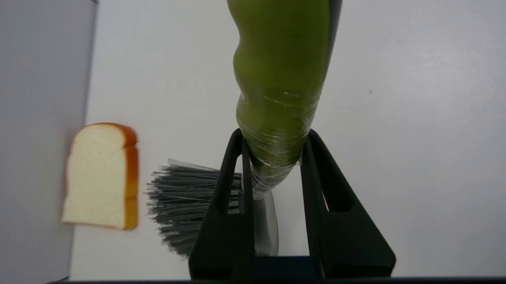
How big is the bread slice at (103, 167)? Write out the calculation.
Real span ~ 14.2 cm
Opposite edges: (99, 225), (107, 123)
Span in the image = sqrt((107 - 99)**2 + (225 - 123)**2) = 102 px
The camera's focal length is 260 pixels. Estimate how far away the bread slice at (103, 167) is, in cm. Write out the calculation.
Distance = focal length * real span / span in the image = 260 * 14.2 / 102 = 36.2 cm
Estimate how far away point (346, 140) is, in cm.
26.3
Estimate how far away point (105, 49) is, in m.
0.40
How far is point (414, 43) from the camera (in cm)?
24.7
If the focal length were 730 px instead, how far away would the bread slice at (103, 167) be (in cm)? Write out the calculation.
Distance = focal length * real span / span in the image = 730 * 14.2 / 102 = 101.6 cm
